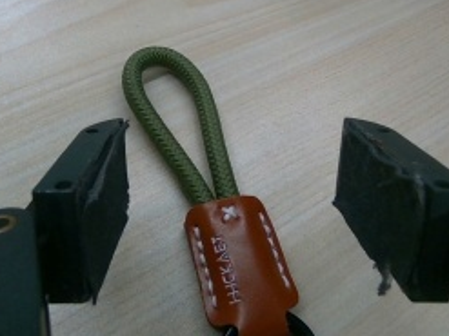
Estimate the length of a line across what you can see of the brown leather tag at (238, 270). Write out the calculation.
Physical span ≈ 2.4 cm
Edge pixels: (200, 280), (284, 259)
Span in pixels = √((284 − 200)² + (280 − 259)²) = 87 px
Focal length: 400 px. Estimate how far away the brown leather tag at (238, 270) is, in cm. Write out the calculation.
Depth = focal length × physical span / span in pixels = 400 × 2.4 / 87 = 11.0 cm
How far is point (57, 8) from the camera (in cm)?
16.6
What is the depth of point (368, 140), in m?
0.082
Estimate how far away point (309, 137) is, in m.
0.144
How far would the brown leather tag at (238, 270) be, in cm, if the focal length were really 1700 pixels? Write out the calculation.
Depth = focal length × physical span / span in pixels = 1700 × 2.4 / 87 = 46.9 cm
